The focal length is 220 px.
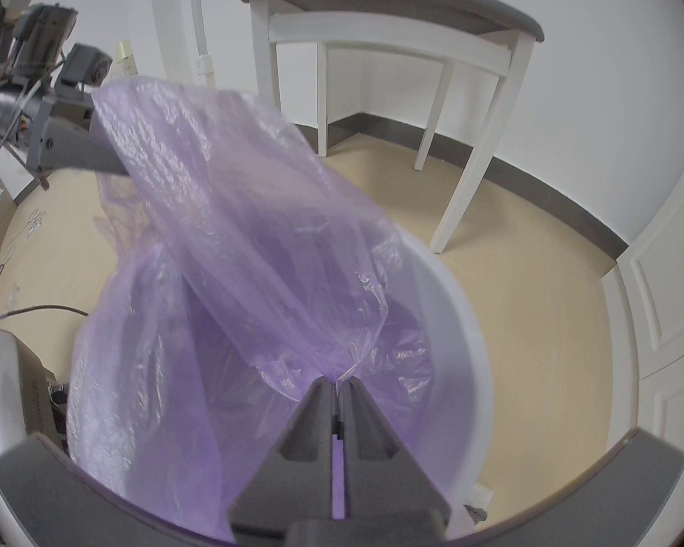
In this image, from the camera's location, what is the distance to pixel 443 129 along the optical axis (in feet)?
2.136

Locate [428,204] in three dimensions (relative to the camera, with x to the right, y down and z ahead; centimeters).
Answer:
(23.9, -19.0, 56.1)

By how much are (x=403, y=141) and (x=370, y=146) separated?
139 mm

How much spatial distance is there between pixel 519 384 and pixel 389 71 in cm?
97.1

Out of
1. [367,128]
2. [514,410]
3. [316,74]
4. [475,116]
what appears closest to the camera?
[514,410]

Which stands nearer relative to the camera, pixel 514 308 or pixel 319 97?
pixel 514 308

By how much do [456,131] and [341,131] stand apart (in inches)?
16.75

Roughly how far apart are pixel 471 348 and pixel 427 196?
577 mm

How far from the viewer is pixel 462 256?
45.8 centimetres

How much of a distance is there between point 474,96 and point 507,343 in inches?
29.02

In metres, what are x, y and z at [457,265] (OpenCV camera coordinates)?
(0.252, -0.016, 0.442)

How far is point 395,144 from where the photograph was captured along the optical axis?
780 millimetres

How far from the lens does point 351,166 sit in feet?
2.142

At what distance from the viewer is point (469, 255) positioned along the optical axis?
1.514 feet

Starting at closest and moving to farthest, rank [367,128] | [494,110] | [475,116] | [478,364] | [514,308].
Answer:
[478,364] → [494,110] → [514,308] → [475,116] → [367,128]

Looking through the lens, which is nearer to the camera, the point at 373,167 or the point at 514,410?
the point at 514,410

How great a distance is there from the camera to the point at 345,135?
76.3 cm

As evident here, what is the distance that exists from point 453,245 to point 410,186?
0.240 metres

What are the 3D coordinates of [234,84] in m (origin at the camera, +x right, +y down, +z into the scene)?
(-0.428, -0.755, 0.628)

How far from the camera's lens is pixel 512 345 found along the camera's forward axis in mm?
339

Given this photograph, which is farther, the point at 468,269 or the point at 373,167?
the point at 373,167

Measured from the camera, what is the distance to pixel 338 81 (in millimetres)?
542

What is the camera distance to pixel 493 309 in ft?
1.258
